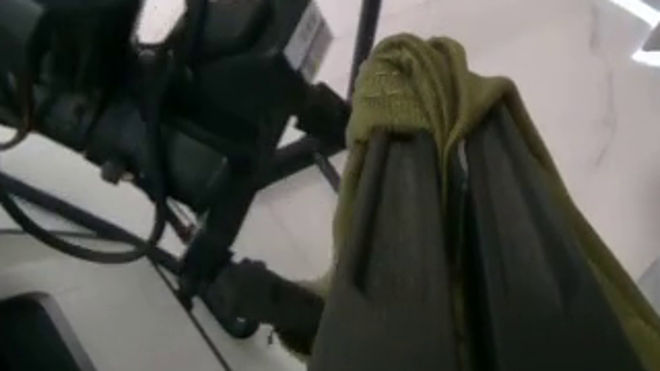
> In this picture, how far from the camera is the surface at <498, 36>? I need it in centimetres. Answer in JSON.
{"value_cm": 122.8}
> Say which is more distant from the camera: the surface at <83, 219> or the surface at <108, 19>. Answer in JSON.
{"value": "surface at <83, 219>"}
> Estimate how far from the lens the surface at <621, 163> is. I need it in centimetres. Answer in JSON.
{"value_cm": 110.2}
